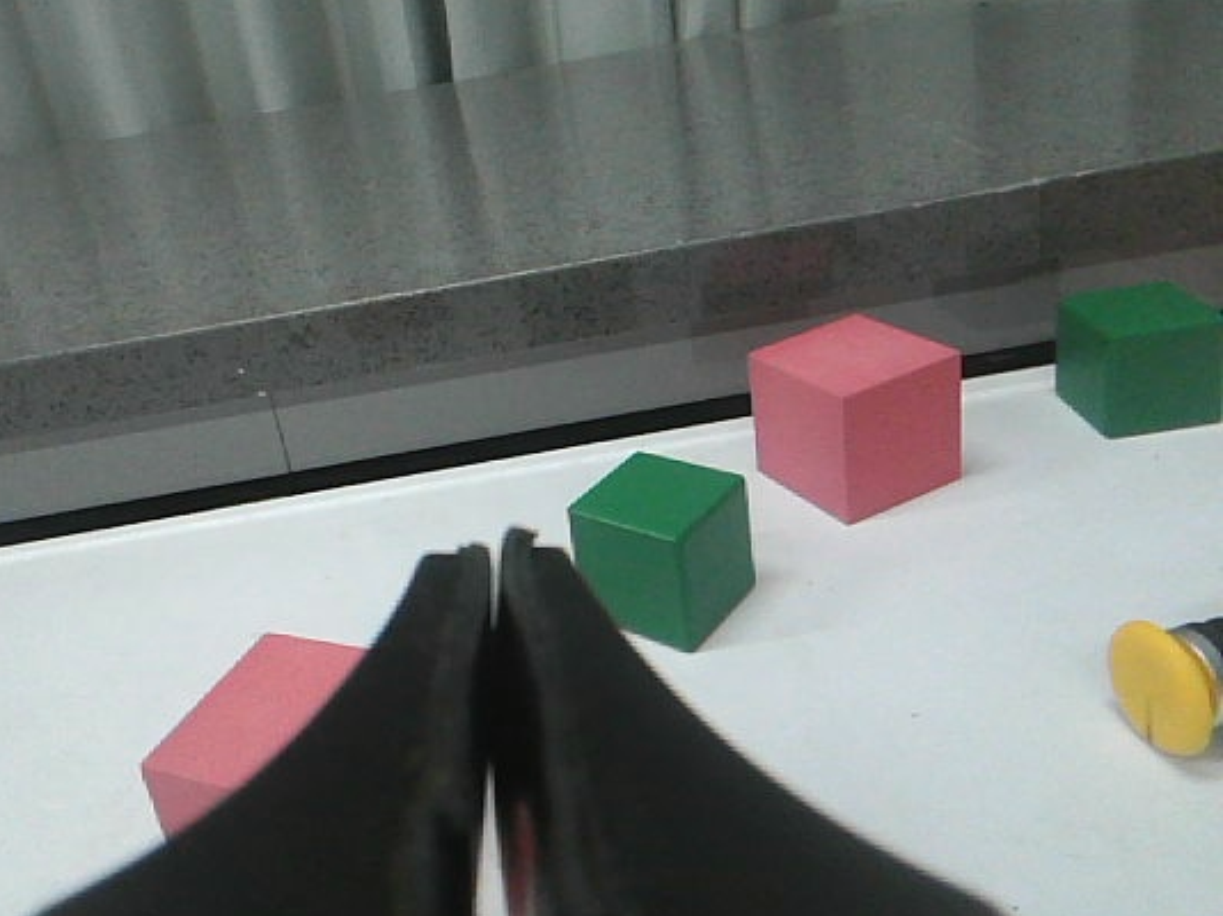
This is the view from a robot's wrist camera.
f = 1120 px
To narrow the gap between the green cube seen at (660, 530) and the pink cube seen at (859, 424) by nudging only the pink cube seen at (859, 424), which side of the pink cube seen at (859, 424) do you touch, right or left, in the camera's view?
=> right
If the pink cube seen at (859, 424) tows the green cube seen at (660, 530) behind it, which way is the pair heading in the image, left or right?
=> right
